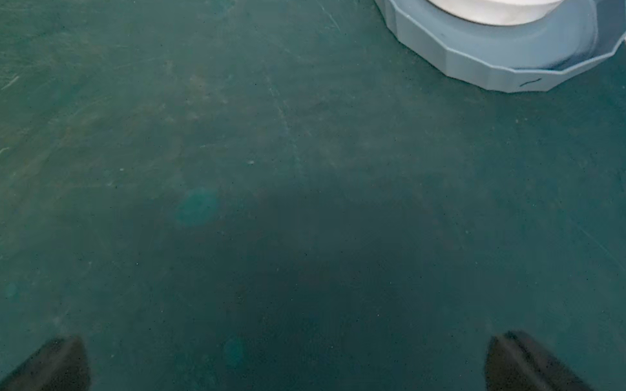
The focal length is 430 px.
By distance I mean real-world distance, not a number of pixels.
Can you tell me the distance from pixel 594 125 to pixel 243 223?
0.184 meters

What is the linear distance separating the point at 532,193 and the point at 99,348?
0.192 metres

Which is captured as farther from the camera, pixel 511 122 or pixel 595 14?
pixel 595 14

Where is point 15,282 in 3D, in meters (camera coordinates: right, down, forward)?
(-0.116, 0.031, 0.164)

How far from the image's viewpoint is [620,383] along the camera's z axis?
7.16 inches

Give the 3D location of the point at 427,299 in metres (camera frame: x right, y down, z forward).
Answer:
(0.045, 0.037, 0.185)

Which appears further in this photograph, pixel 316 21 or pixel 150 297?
pixel 316 21

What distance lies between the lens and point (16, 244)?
0.557ft

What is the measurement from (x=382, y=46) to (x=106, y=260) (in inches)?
6.75

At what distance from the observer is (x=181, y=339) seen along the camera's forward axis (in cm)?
16.5

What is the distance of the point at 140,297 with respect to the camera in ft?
0.554

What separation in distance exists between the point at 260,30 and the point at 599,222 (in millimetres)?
186

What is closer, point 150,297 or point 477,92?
point 150,297

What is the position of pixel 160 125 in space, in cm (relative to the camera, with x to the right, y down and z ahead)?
(-7.4, -3.2, 20.1)

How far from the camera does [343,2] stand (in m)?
0.250

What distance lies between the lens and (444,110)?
0.738 ft

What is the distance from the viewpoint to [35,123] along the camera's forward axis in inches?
7.57

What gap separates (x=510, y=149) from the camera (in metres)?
0.220

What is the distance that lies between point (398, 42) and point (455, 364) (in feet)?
0.500

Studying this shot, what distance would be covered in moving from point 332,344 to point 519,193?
10.9cm

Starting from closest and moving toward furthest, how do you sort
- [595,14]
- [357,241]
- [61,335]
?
[61,335], [357,241], [595,14]

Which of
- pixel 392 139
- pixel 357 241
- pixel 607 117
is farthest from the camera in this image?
pixel 607 117

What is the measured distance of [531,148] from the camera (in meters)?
0.222
